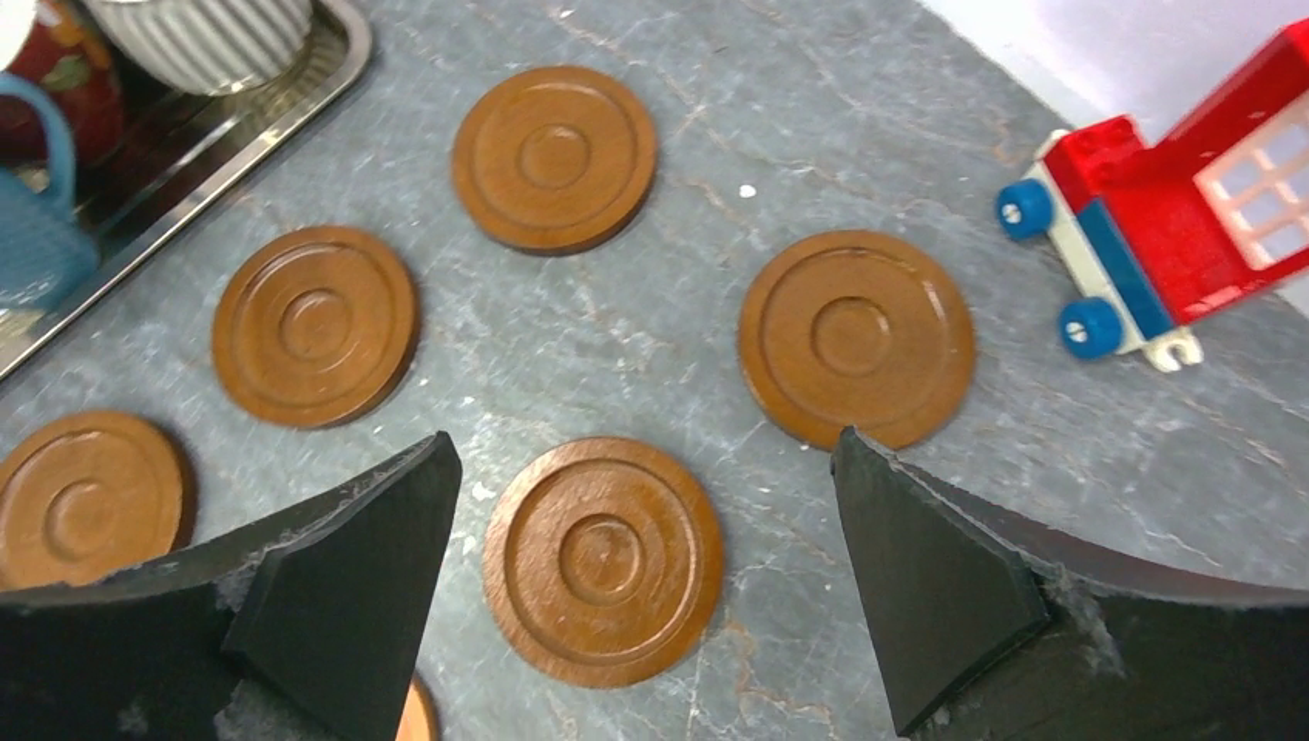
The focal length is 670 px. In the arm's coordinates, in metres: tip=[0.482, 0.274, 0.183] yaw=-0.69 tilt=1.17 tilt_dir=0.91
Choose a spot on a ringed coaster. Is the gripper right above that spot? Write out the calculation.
Ringed coaster: at (857, 348)
Where the gripper would land: (667, 508)
Error right in the image ≈ 0.092 m
Error up in the image ≈ 0.074 m
Image right, in the arm's axes = (cos(yaw), sin(yaw)) = (cos(-0.69), sin(-0.69)) = (0.771, -0.637)
Image up, in the arm's axes = (-sin(yaw), cos(yaw)) = (0.637, 0.771)
Move = error right × image right + error up × image up = 0.092 × (0.771, -0.637) + 0.074 × (0.637, 0.771) = (0.118, -0.002) m
New position = tip + move = (0.482, 0.274) + (0.118, -0.002) = (0.600, 0.272) m
Distance to move = √(0.118² + (-0.002)²) = 0.118 m
Lined up (within 0.02 m)? 0.118 ≥ 0.02, so no
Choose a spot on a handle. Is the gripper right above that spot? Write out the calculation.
Handle: at (60, 165)
Where the gripper would land: (667, 508)
Error right in the image ≈ -0.312 m
Error up in the image ≈ 0.173 m
Image right, in the arm's axes = (cos(yaw), sin(yaw)) = (cos(-0.69), sin(-0.69)) = (0.771, -0.637)
Image up, in the arm's axes = (-sin(yaw), cos(yaw)) = (0.637, 0.771)
Move = error right × image right + error up × image up = -0.312 × (0.771, -0.637) + 0.173 × (0.637, 0.771) = (-0.130, 0.332) m
New position = tip + move = (0.482, 0.274) + (-0.130, 0.332) = (0.352, 0.606) m
Distance to move = √((-0.130)² + 0.332²) = 0.357 m
Lined up (within 0.02 m)? 0.357 ≥ 0.02, so no
